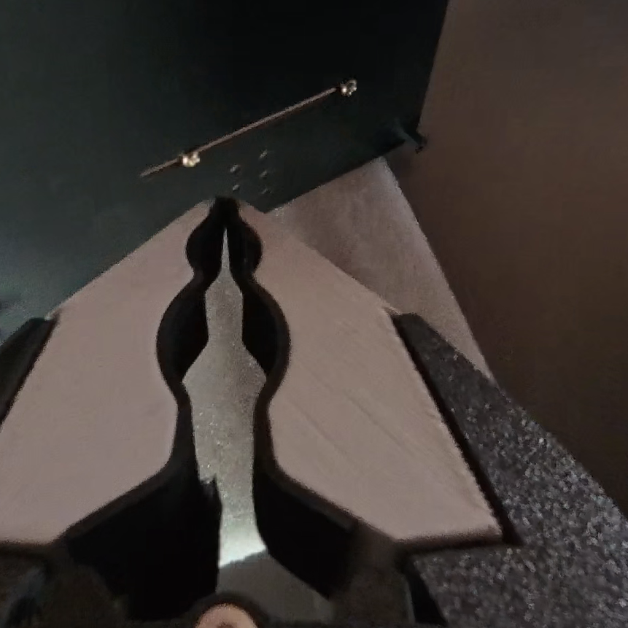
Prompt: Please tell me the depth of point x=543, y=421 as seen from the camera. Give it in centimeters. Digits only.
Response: 18.7

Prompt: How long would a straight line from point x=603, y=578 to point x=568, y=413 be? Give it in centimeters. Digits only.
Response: 12.8

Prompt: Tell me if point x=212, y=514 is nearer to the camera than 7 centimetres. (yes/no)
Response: No.

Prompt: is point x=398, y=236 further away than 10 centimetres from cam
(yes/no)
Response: Yes.

